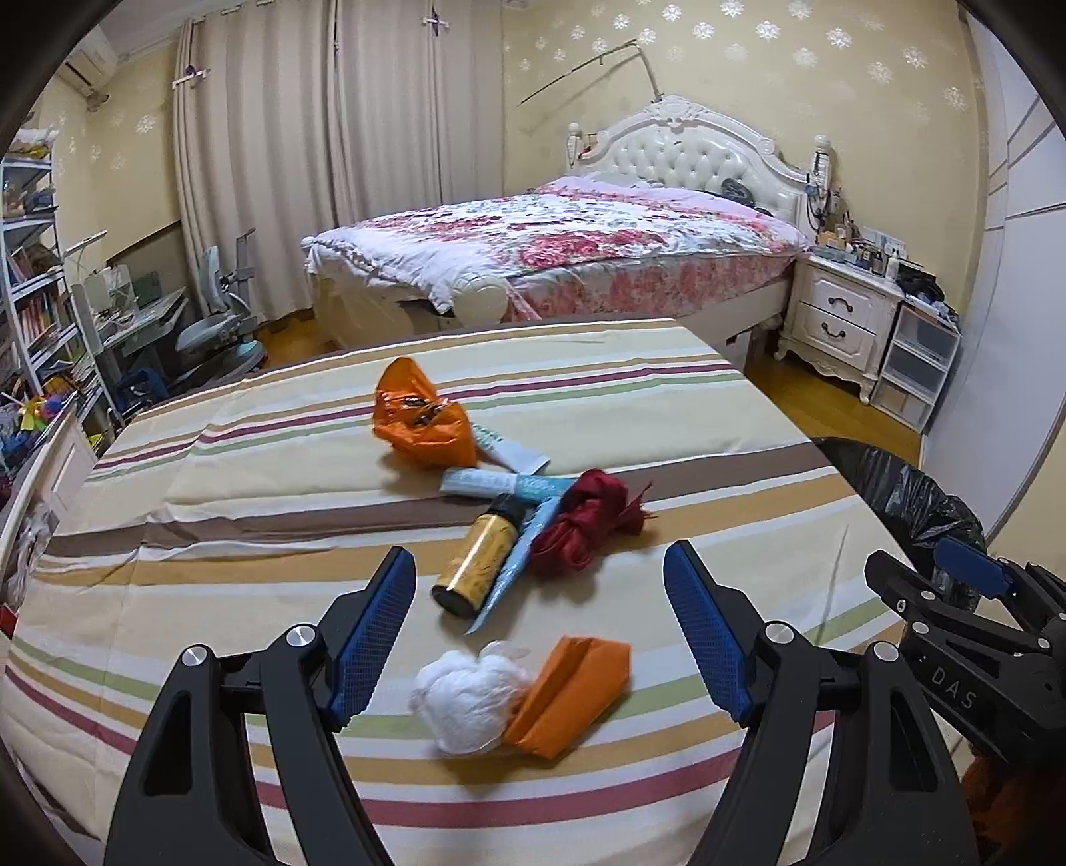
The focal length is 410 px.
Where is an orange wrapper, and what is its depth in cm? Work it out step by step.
Pixel: (424, 425)
Edges: (398, 451), (447, 399)
Size in the image = √((447 − 398)² + (451 − 399)²) = 71 px
True size ≈ 4.5 cm
Distance = focal length × true size / size in the image = 410 × 4.5 / 71 = 26.0 cm
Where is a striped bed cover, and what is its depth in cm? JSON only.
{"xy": [246, 503], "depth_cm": 23.9}
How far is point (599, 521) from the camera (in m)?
0.204
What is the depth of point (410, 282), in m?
0.728
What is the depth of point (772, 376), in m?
1.598
